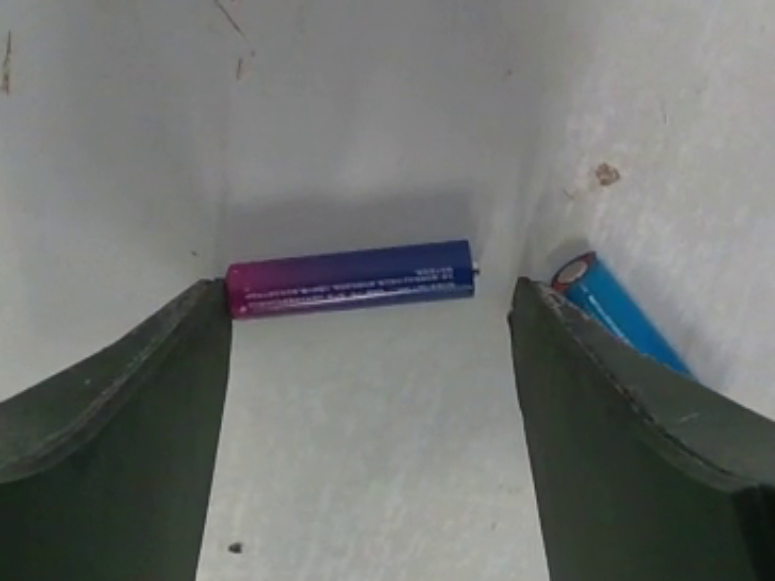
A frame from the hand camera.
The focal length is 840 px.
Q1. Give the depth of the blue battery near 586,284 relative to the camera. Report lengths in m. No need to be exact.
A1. approx. 0.14 m

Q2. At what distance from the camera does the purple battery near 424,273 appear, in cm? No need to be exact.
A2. approx. 15 cm

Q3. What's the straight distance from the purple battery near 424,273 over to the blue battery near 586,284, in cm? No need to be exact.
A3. approx. 3 cm

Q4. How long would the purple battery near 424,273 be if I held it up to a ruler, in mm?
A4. approx. 43 mm

